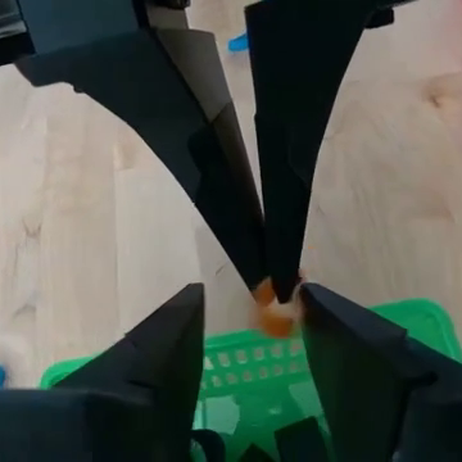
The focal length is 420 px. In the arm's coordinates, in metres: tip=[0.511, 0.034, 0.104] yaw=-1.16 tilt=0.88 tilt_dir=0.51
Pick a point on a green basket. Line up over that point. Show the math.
Green basket: pixel (257, 395)
Spot straight below the gripper: (265, 363)
Error right in the image ≈ -0.006 m
Error up in the image ≈ -0.005 m
Image right, in the arm's axes = (cos(yaw), sin(yaw)) = (cos(-1.16), sin(-1.16)) = (0.399, -0.917)
Image up, in the arm's axes = (-sin(yaw), cos(yaw)) = (0.917, 0.399)
Move = error right · image right + error up · image up = -0.006 · (0.399, -0.917) + (-0.005) · (0.917, 0.399) = (-0.007, 0.004) m
New position = tip + move = (0.511, 0.034) + (-0.007, 0.004) = (0.504, 0.038) m
Length of the move = √((-0.007)² + 0.004²) = 0.008 m
Lined up to begin with (within 0.02 m)? 0.008 < 0.02, so yes
